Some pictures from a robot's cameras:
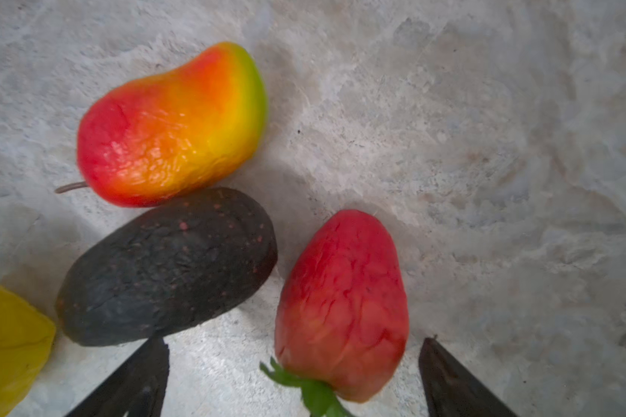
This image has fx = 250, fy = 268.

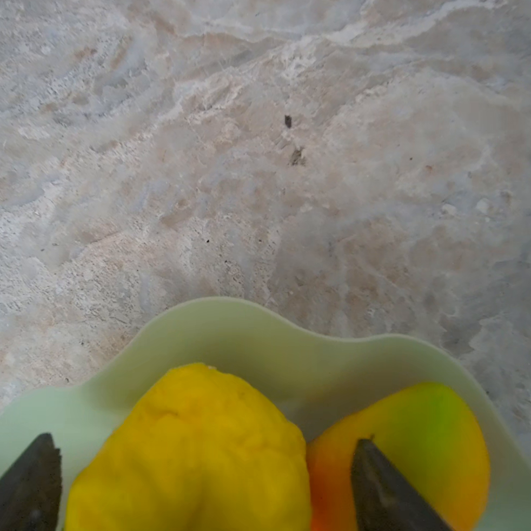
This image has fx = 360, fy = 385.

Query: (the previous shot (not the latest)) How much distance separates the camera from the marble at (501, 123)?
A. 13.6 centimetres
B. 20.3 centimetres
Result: A.
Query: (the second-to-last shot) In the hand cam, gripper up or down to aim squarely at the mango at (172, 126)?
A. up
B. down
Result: A.
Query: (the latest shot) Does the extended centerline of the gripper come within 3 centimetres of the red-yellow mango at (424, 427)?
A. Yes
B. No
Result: B.
